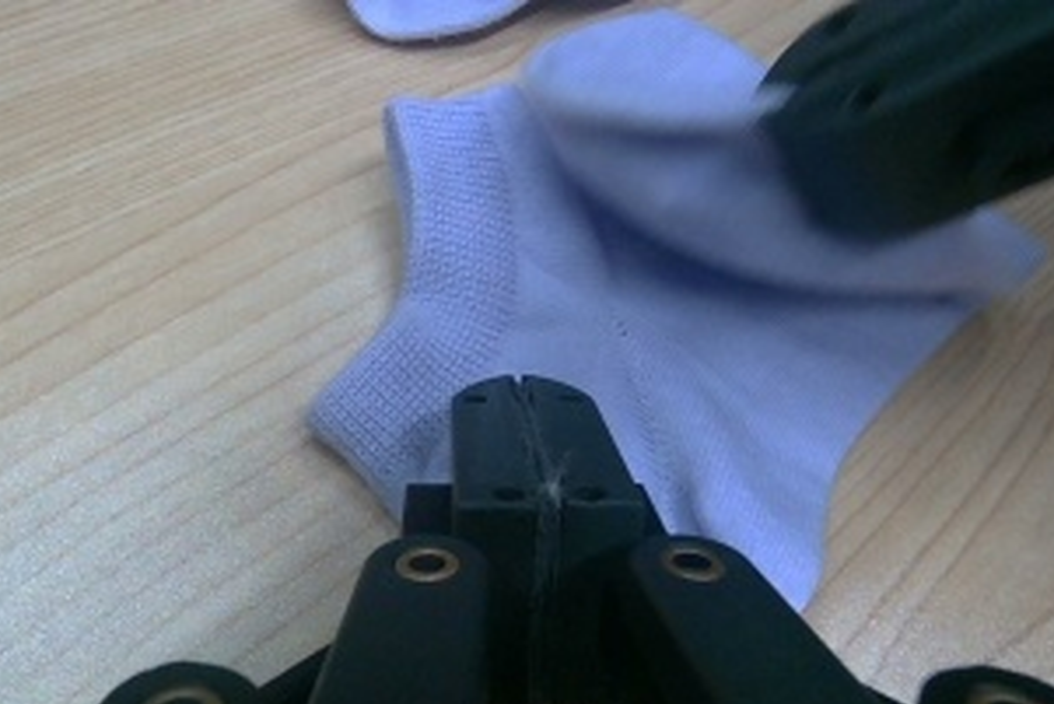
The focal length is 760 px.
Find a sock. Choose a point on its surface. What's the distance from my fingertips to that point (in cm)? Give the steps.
Where the fingertips would meet: at (509, 471), depth ≈ 11.4 cm
Sock: at (628, 271), depth ≈ 12.1 cm
Ahead = object depth - fingertip depth = 12.1 - 11.4 = 0.7 cm
Right of the fingertips ≈ 2.0 cm
Down from the fingertips ≈ -3.1 cm
Straight-line distance = sqrt(ahead^2 + right^2 + down^2) = sqrt(0.7^2 + 2.0^2 + (-3.1)^2) = 3.8 cm
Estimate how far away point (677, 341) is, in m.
0.113
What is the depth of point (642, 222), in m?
0.124
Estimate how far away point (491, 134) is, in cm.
11.7
